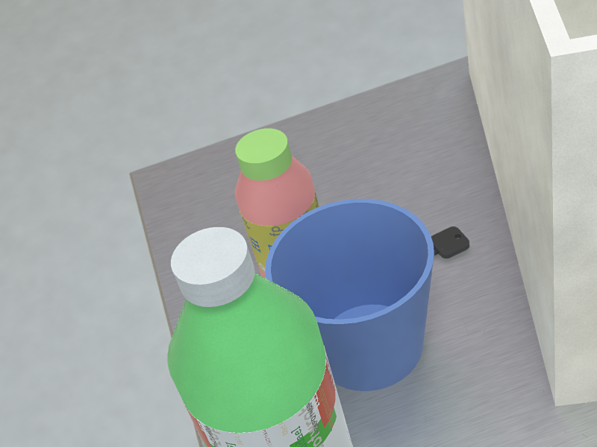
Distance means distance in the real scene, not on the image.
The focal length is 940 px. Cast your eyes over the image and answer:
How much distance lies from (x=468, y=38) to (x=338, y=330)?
29.3 cm

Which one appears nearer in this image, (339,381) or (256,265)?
(339,381)

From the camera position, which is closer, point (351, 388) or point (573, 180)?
point (573, 180)

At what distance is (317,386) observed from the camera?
0.391 metres

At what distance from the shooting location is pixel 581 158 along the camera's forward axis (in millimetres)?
369

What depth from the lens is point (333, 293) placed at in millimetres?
545

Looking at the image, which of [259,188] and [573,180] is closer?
[573,180]

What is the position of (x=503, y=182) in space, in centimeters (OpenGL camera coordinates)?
(12.6, 2.5, -57.6)

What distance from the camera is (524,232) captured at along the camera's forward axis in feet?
1.658

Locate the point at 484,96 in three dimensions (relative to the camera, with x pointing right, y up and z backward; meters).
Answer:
(0.121, 0.083, -0.610)

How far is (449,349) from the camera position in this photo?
525 millimetres

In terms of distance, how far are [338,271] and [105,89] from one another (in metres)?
1.879

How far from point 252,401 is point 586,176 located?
0.161 m

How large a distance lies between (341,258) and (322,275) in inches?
0.58

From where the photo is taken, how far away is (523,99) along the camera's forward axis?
426mm

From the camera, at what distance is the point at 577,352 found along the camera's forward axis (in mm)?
455

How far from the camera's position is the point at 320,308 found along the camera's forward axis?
1.777 feet
